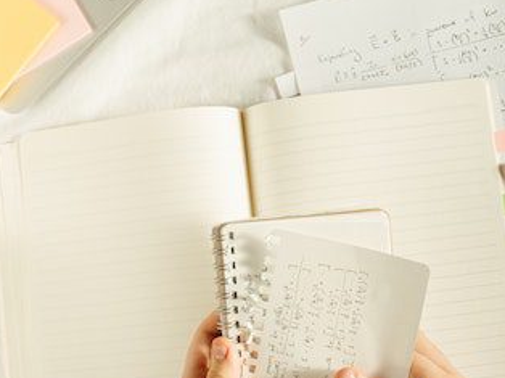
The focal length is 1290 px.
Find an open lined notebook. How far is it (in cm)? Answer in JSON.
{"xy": [155, 259], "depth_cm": 85.8}
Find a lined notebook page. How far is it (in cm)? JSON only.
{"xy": [118, 291], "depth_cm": 86.0}
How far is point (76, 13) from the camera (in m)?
0.878
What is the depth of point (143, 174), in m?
0.862
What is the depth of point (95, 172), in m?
0.868
